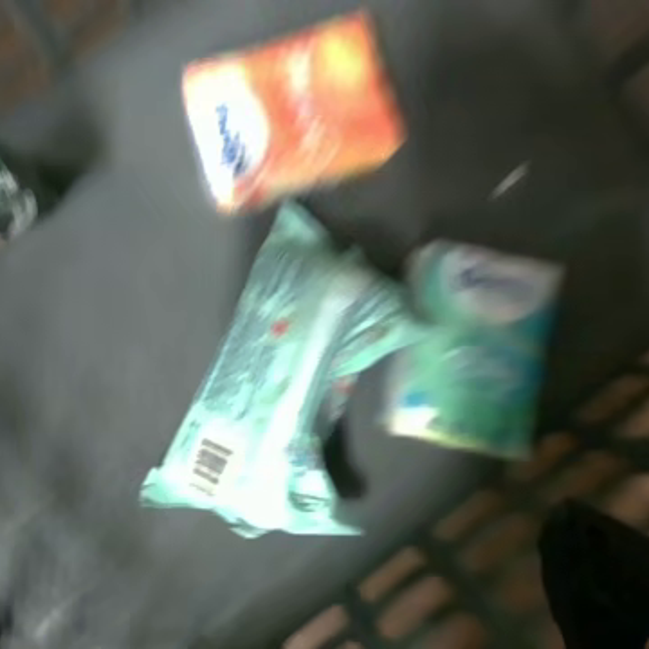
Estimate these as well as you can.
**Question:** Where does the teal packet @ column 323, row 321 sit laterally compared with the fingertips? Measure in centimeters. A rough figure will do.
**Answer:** Something like 3 cm to the right.

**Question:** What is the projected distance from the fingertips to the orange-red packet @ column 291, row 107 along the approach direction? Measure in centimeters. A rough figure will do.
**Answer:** 16 cm ahead.

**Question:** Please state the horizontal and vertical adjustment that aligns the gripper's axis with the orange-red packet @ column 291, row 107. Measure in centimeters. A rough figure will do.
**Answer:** You'd move 2 cm to the right and 5 cm up.

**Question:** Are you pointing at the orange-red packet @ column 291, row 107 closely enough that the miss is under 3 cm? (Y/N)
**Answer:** N

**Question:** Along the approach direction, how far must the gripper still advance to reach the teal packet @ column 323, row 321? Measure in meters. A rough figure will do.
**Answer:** Estimated 0.12 m.

